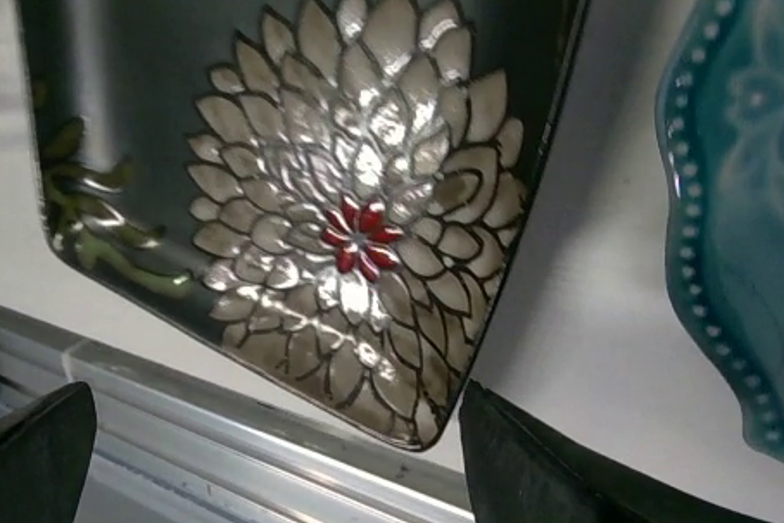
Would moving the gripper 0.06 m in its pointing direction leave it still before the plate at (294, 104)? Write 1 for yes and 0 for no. 1
